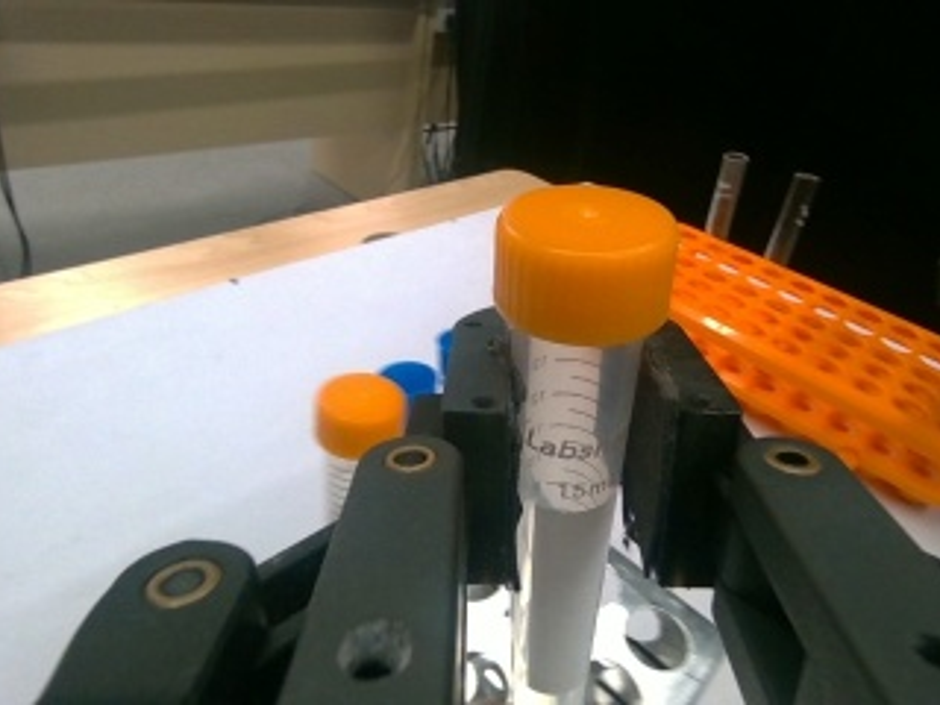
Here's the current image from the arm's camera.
need width of the orange cap @ (586, 236)
Give it in cm. about 2.2 cm
